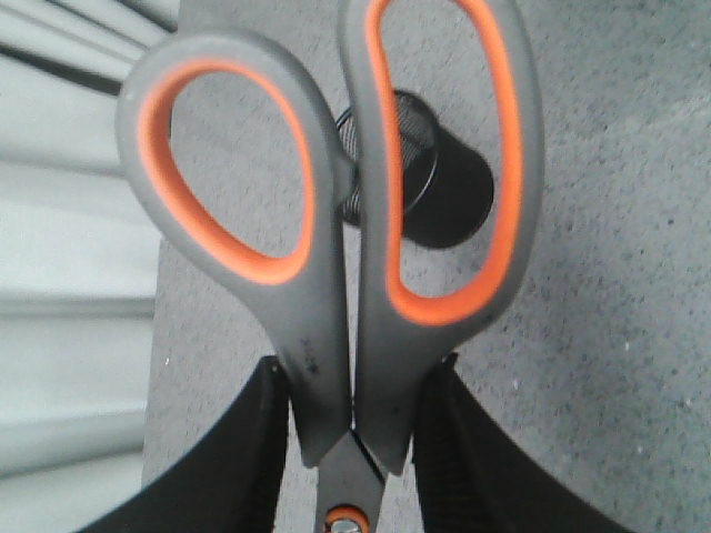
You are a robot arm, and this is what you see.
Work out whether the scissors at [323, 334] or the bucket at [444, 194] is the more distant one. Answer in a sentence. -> The bucket is farther.
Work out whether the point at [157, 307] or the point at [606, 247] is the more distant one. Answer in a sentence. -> The point at [157, 307] is farther.
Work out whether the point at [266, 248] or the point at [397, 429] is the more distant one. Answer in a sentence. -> The point at [266, 248] is farther.
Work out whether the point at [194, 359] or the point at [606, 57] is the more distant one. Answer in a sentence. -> The point at [194, 359] is farther.
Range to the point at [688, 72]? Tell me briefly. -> About 339 mm.
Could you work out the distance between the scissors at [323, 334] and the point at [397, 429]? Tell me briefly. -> roughly 26 mm
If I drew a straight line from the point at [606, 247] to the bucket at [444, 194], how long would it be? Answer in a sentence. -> I'd say 106 mm.
